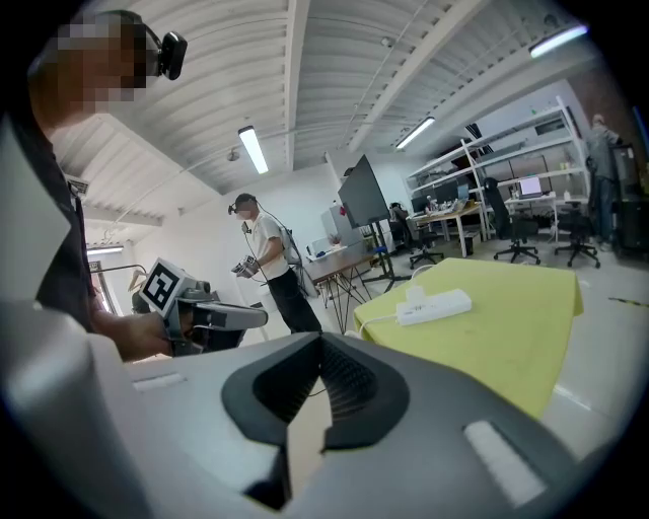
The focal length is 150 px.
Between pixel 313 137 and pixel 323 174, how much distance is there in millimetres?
903

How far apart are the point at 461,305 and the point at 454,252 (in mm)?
2737

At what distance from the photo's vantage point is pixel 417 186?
375.1 cm

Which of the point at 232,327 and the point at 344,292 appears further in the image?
the point at 344,292

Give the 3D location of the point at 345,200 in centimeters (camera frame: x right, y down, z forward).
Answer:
(34.4, -92.5, 234.9)

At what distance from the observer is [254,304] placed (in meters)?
3.18

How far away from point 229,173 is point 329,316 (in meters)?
3.18

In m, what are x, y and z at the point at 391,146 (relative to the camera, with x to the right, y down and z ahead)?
(1.914, -3.133, 3.531)

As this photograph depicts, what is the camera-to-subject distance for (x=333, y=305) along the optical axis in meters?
2.30

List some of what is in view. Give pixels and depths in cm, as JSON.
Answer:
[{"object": "small white charger", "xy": [416, 295], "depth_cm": 40.3}]

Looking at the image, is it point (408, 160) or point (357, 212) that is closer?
point (357, 212)

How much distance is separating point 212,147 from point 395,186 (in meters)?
4.05

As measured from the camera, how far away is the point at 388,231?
355.9cm

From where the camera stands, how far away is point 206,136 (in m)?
1.40

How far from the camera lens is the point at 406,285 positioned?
0.62 metres

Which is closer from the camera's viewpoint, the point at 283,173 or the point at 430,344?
the point at 430,344

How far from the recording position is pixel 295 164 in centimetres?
316.0

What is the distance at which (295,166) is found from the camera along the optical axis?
10.373 ft
